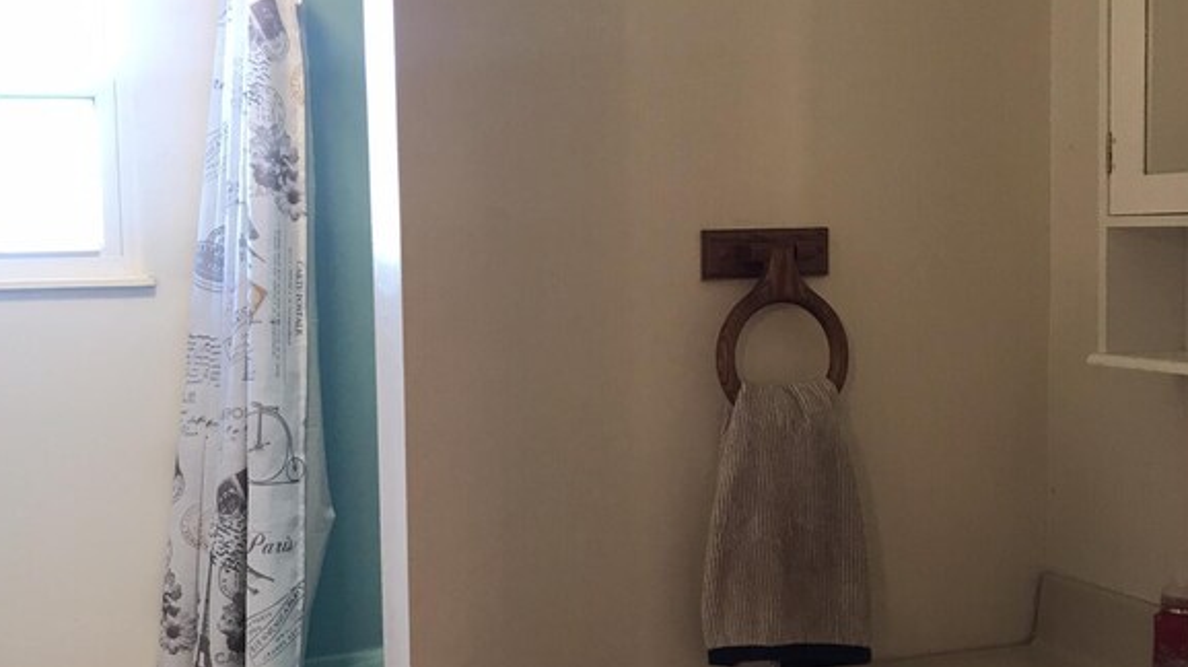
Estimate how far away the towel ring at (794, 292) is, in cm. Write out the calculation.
Edges: (734, 231), (733, 406)
Actual size: about 20.4 cm
Size in the image = sqrt((734 - 733)^2 + (406 - 231)^2) = 175 px
Focal length: about 1390 px
Depth = focal length * actual size / size in the image = 1390 * 20.4 / 175 = 162.0 cm
